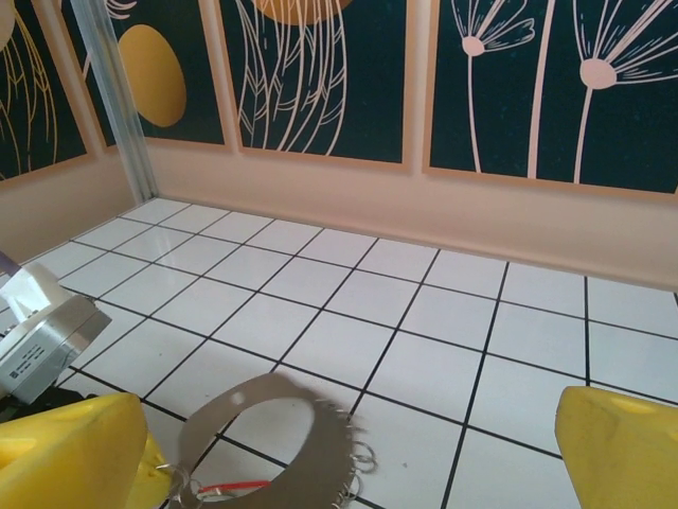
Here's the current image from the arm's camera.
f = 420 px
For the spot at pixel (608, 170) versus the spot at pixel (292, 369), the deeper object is the spot at pixel (608, 170).
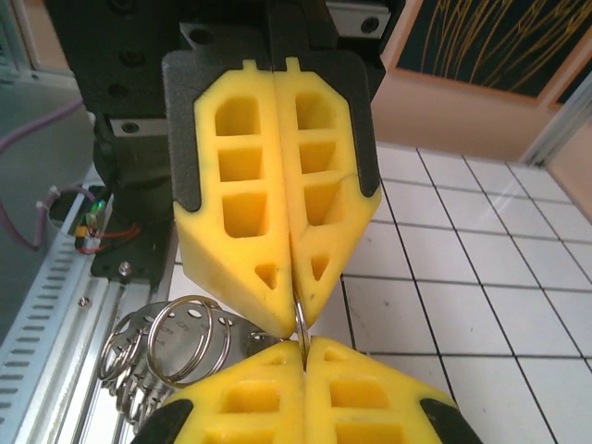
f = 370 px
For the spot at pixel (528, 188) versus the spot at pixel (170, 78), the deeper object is the spot at pixel (528, 188).
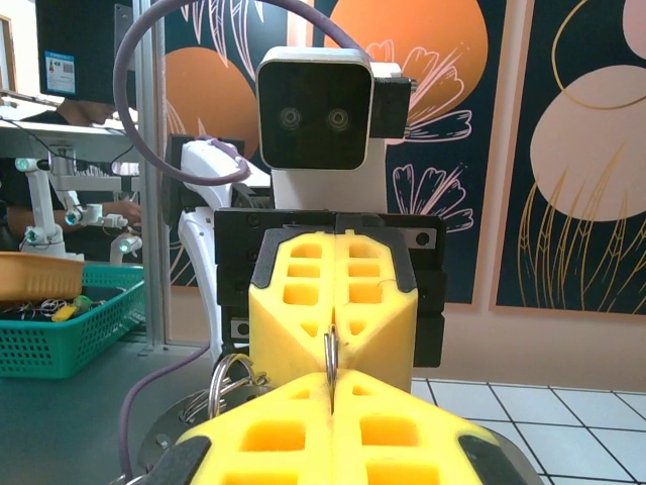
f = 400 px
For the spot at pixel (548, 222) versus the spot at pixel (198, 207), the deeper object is the spot at pixel (548, 222).
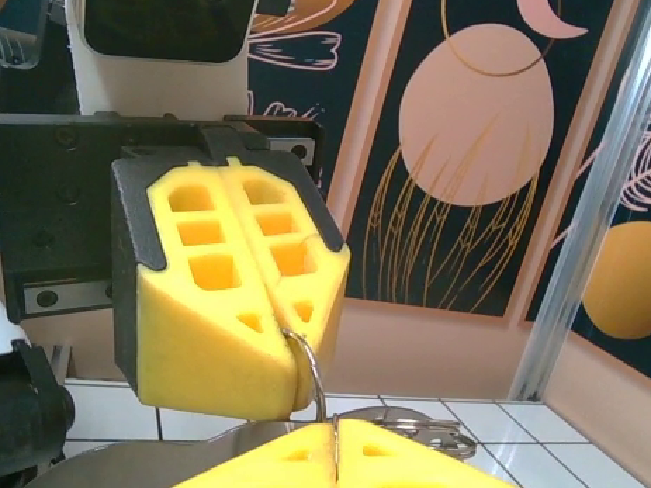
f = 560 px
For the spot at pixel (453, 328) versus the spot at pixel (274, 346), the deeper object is the spot at pixel (453, 328).
